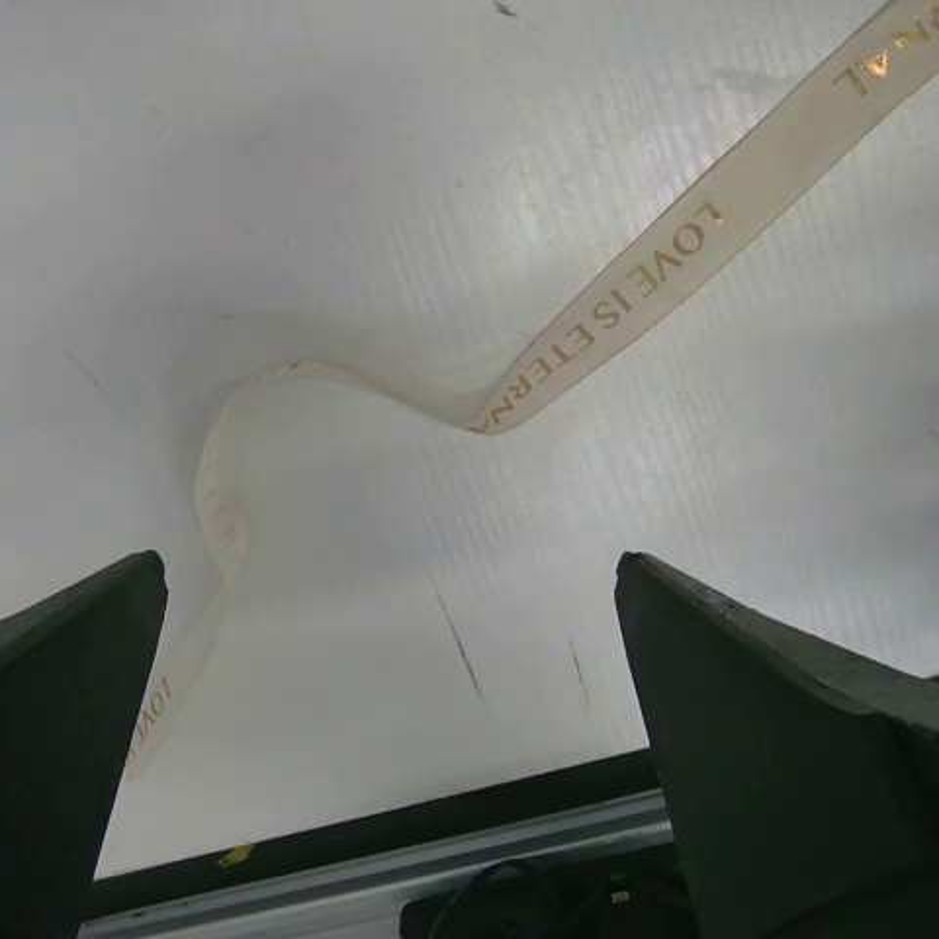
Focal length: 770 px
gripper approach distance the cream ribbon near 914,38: 154 millimetres
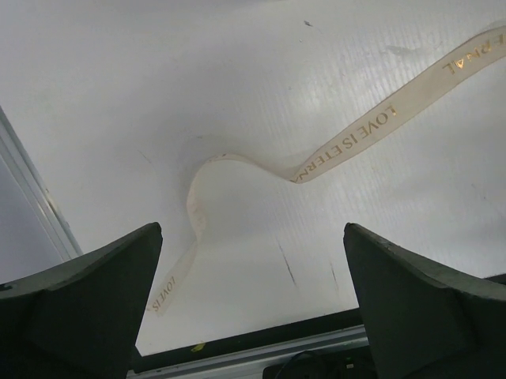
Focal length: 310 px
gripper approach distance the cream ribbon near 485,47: 153 millimetres
